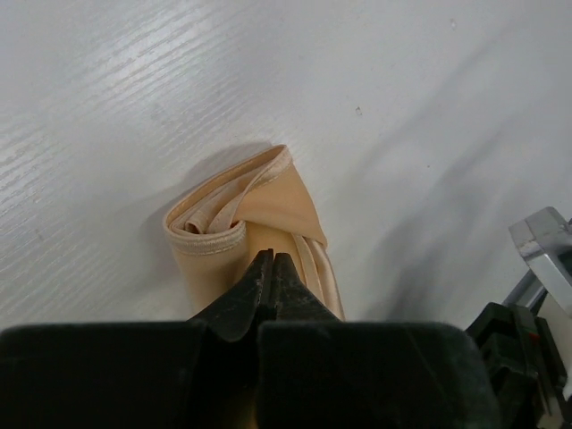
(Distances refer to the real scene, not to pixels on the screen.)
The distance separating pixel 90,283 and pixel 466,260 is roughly 26.6cm.
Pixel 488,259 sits 29.8cm from the camera.
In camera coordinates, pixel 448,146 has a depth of 24.2cm.
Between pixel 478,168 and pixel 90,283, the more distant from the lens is pixel 478,168.
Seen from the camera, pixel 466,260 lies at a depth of 28.3cm.
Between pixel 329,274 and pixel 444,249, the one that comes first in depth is pixel 329,274.
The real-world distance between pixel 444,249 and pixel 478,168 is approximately 6.7cm.
